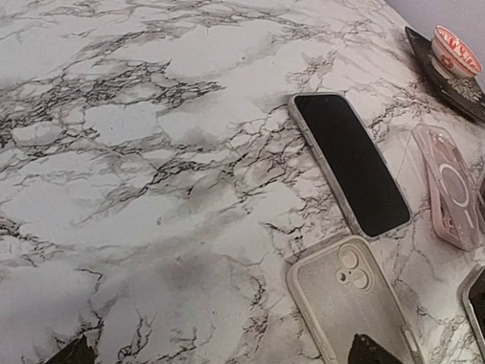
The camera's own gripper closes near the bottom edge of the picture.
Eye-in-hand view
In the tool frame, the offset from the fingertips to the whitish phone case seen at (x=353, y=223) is 4.1 in right, 1.4 in down and 5.7 in forward.
